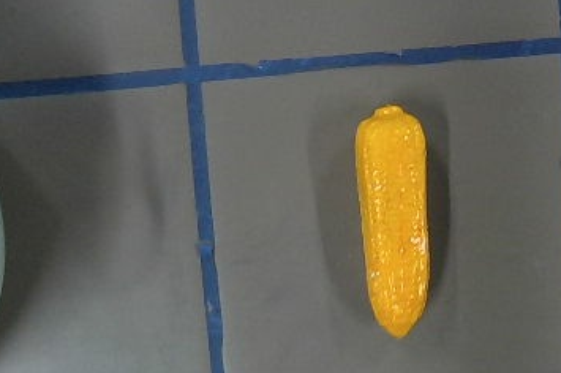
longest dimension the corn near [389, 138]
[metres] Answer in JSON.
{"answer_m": 0.140}
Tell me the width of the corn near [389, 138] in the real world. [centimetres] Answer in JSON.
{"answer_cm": 3.8}
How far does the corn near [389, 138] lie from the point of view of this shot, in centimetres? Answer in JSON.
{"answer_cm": 42.6}
